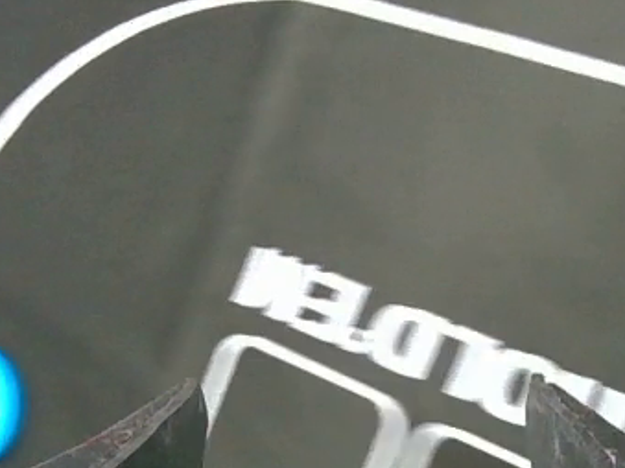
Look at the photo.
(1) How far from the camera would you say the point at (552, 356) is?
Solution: 0.219 meters
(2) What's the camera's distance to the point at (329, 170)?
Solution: 0.264 meters
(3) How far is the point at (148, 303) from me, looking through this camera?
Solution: 0.285 meters
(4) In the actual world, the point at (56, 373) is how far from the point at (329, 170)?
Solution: 0.137 meters
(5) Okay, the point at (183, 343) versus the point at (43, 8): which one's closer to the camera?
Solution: the point at (183, 343)
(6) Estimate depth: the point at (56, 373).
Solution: 0.297 meters
